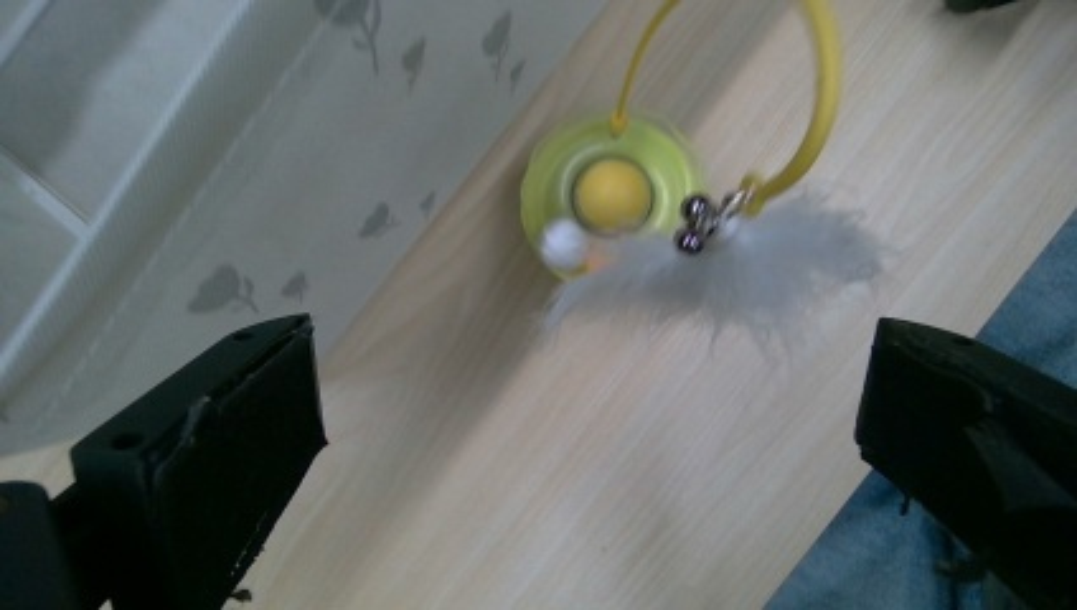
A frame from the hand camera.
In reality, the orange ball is 0.04 metres wide.
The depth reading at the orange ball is 0.25 metres.
